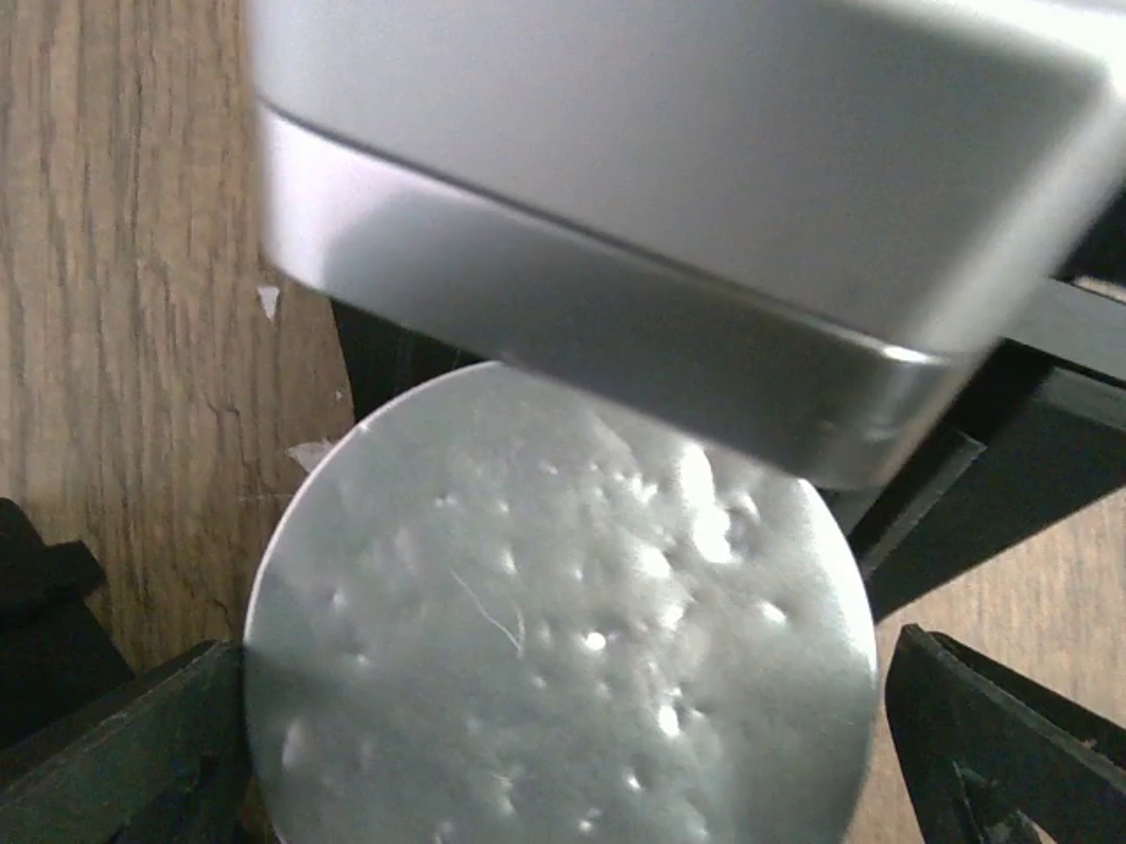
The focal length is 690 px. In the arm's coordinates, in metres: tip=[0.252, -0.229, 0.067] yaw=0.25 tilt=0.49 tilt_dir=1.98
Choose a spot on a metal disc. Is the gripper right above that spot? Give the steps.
Metal disc: pixel (546, 619)
Spot straight below the gripper: (574, 679)
Offset right in the image ≈ -0.004 m
Offset up in the image ≈ 0.009 m
Image right, in the arm's axes = (cos(yaw), sin(yaw)) = (cos(0.25), sin(0.25)) = (0.969, 0.247)
Image up, in the arm's axes = (-sin(yaw), cos(yaw)) = (-0.247, 0.969)
Move = offset right * image right + offset up * image up = -0.004 * (0.969, 0.247) + 0.009 * (-0.247, 0.969) = (-0.006, 0.008) m
New position = tip + move = (0.252, -0.229) + (-0.006, 0.008) = (0.246, -0.221) m
Distance to move = sqrt((-0.006)^2 + 0.008^2) = 0.010 m
Lined up (within 0.02 m)? 0.010 < 0.02, so yes
